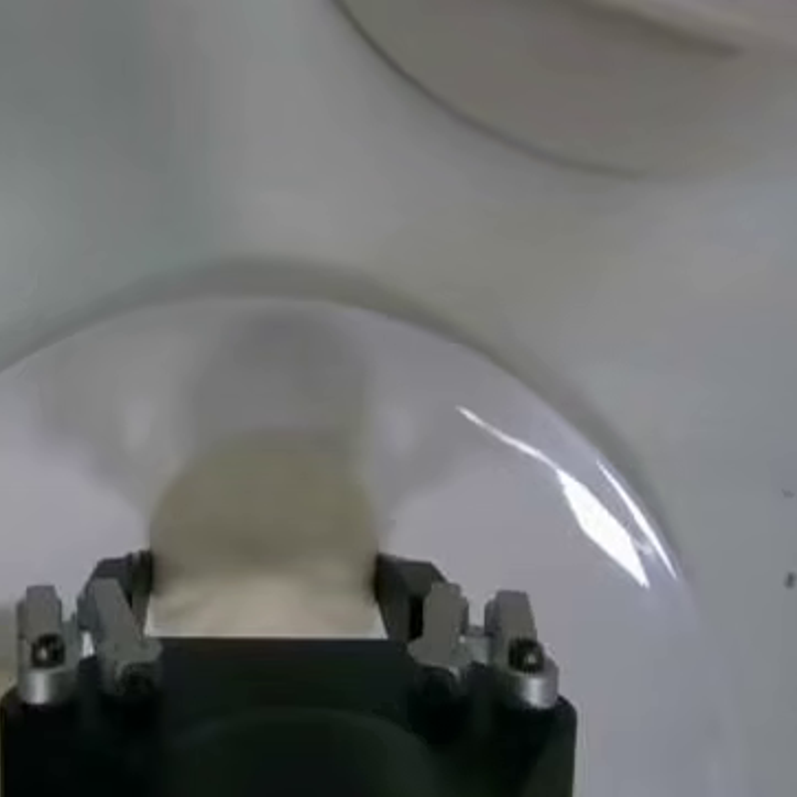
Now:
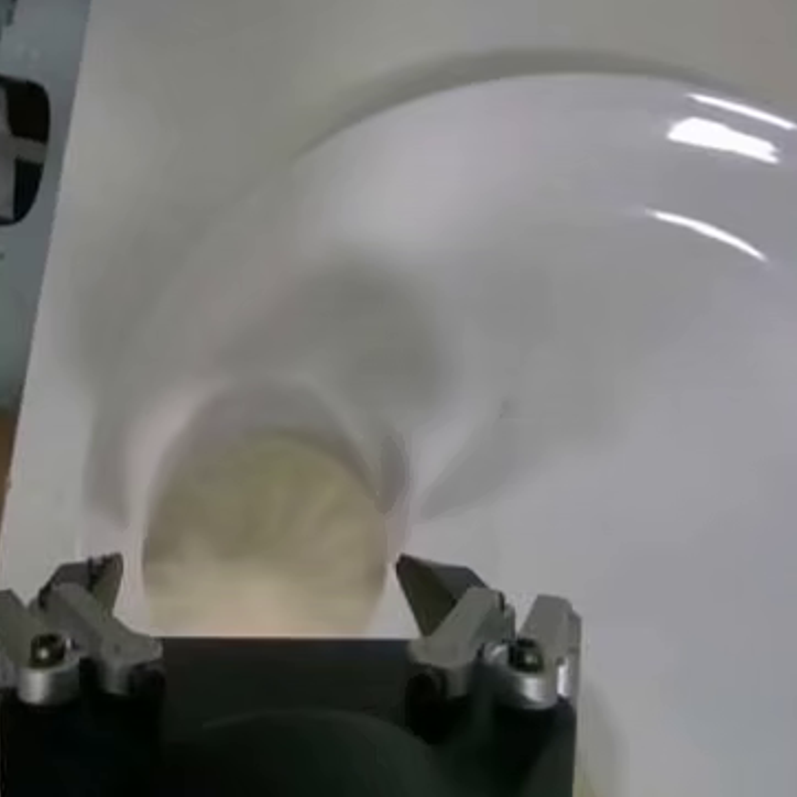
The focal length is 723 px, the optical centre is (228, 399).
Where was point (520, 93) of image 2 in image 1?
[196, 315]
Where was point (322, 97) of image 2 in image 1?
[26, 307]
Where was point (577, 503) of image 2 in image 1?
hidden
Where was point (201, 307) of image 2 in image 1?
out of view
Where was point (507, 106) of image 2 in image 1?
[186, 327]
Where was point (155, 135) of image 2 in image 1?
out of view
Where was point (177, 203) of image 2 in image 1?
out of view
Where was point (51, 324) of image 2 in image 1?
out of view
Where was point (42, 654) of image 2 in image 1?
on the gripper
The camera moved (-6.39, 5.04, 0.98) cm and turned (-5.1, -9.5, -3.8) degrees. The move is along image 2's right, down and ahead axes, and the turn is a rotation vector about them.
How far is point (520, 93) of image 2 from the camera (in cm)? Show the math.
Same point in image 1: (196, 315)
Lens distortion: small
Without the rotation = (196, 315) rotated by (5.1, 9.5, 3.8) degrees = (325, 250)
Parallax in x = 325 - 520 = -195 px
Pixels from centre = 325 - 228 = 97 px
Depth = (focal length * move right - pixels from centre * move ahead) / parallax = (723 * (-6.39) - 97 * 0.98) / (-195) = (-4619.97 - 95.06) / (-195) = -4715.03 / (-195) = 24.2 cm
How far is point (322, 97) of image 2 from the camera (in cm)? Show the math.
Same point in image 1: (26, 307)
Lens distortion: small
Without the rotation = (26, 307) rotated by (5.1, 9.5, 3.8) degrees = (157, 235)
Parallax in x = 157 - 322 = -165 px
Pixels from centre = 157 - 228 = -71 px
Depth = (focal length * move right - pixels from centre * move ahead) / parallax = (723 * (-6.39) - (-71) * 0.98) / (-165) = (-4619.97 - (-69.58)) / (-165) = -4550.39 / (-165) = 27.6 cm
